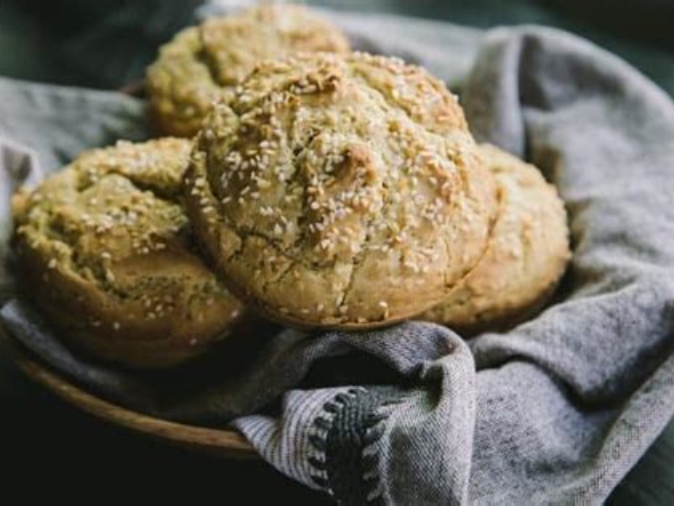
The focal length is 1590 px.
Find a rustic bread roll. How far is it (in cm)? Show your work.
Location: (340, 191)
Opposite edges: (189, 168), (490, 213)
Size in pixels = sqrt((490 - 189)**2 + (213 - 168)**2) = 304 px
True size ~ 9.5 cm
Distance = focal length * true size / size in pixels = 1590 * 9.5 / 304 = 49.7 cm
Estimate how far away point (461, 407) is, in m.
0.474
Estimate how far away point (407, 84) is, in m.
0.523
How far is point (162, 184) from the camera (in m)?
0.548
